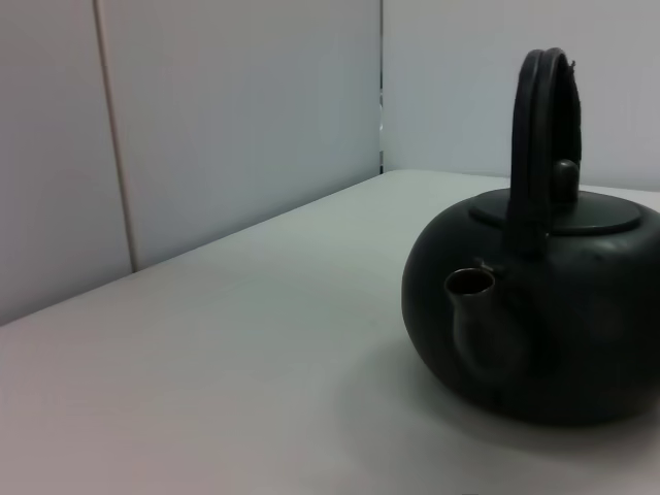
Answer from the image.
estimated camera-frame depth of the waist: Not in frame.
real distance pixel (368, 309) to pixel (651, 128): 43.1 cm.
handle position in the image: (536, 155)
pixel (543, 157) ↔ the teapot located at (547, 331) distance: 6.7 cm.
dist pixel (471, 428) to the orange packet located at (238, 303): Orange packet not found.
